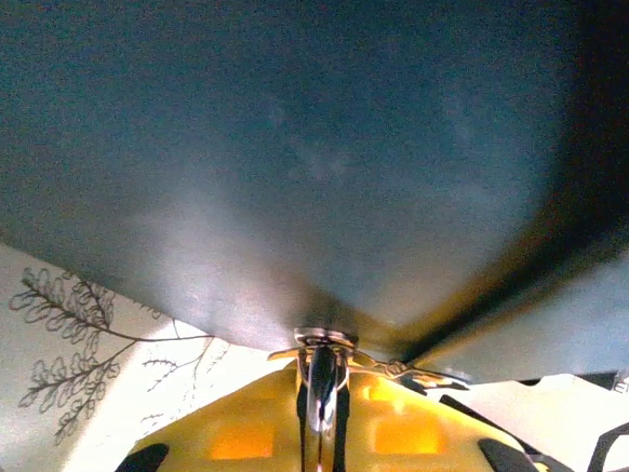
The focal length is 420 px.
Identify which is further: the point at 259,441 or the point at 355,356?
the point at 355,356

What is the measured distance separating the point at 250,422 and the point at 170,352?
4.9 centimetres

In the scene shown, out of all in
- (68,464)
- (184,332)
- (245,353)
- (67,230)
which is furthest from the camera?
(245,353)

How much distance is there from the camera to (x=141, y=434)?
10.2 centimetres

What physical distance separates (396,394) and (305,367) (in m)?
0.02

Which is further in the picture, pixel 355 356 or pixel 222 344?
pixel 222 344

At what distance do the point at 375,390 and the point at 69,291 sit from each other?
0.191 feet

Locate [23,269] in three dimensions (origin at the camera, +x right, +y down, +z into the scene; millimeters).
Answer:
(-43, 5, 62)

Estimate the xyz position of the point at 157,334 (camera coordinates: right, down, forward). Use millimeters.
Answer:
(-39, 24, 104)

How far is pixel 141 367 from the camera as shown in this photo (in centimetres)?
9.9

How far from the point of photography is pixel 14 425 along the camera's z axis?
0.06 m

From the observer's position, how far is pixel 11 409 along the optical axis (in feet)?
0.21

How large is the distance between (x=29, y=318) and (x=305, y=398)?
0.155 ft

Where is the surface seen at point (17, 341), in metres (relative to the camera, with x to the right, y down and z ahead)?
(-0.045, 0.016, 0.063)

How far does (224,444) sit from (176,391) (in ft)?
0.17

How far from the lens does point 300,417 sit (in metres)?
0.07

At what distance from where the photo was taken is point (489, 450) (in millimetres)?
60

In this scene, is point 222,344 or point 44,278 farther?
point 222,344

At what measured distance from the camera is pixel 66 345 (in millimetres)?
73

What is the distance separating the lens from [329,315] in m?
0.07

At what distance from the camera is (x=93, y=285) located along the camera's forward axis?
0.08m

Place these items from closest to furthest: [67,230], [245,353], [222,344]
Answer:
[67,230] < [222,344] < [245,353]

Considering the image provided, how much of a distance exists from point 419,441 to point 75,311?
0.06m
